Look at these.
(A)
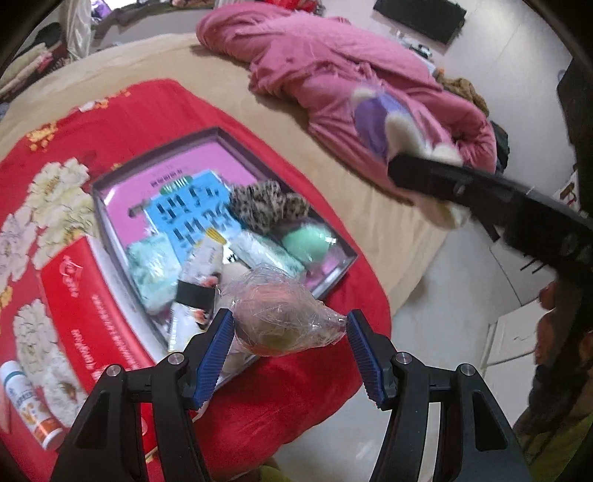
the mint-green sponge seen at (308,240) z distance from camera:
25.0 centimetres
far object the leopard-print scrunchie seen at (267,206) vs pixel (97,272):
the leopard-print scrunchie seen at (267,206)
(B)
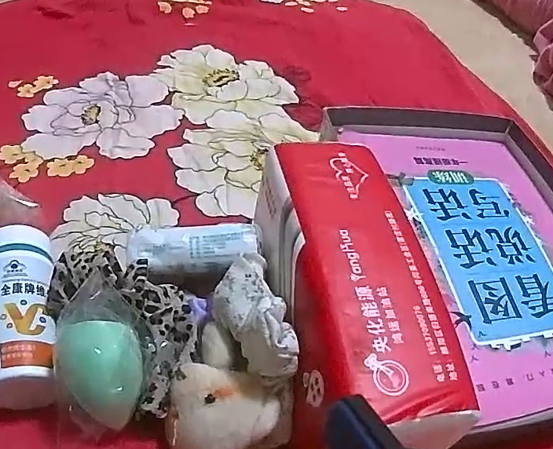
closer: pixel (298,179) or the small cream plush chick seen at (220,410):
the small cream plush chick seen at (220,410)
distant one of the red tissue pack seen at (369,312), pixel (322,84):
pixel (322,84)
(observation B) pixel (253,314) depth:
22.3 centimetres
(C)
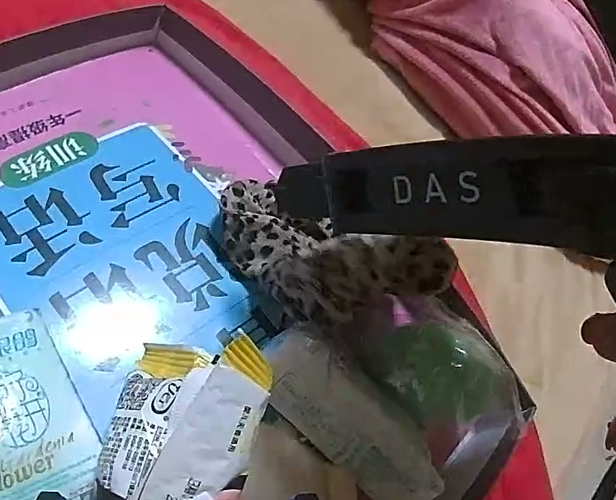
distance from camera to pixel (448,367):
20.2 centimetres
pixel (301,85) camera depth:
33.4 centimetres
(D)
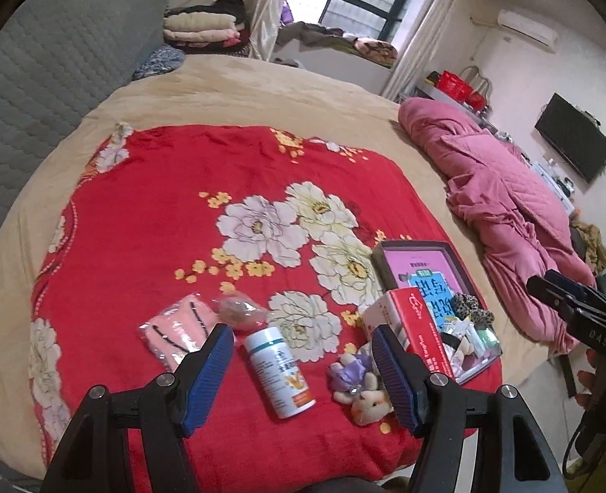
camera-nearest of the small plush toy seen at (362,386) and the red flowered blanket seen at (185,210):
the small plush toy
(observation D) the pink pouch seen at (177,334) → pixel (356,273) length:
31.2 centimetres
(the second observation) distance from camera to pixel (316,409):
19.8 centimetres
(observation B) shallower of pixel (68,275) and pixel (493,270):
pixel (68,275)
